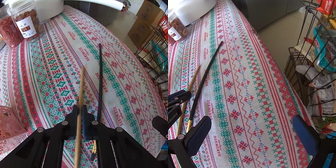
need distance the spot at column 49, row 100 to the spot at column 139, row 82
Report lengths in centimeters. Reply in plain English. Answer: Close to 19.5 centimeters.
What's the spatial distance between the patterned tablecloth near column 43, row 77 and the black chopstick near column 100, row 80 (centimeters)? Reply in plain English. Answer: ~10.9 centimeters
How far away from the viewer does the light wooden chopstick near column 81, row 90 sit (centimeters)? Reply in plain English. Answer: Estimated at 13.6 centimeters.
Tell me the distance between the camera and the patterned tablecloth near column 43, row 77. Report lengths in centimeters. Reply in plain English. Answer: The patterned tablecloth near column 43, row 77 sits about 13.8 centimeters away.
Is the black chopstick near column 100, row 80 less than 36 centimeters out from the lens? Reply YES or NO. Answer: YES
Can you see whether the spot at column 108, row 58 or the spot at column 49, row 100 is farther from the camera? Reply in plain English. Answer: I'd go with the spot at column 108, row 58.
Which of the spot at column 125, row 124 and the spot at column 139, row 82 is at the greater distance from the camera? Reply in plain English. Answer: It would be the spot at column 139, row 82.
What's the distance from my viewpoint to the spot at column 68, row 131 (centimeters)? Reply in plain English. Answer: I'd estimate 6.5 centimeters.
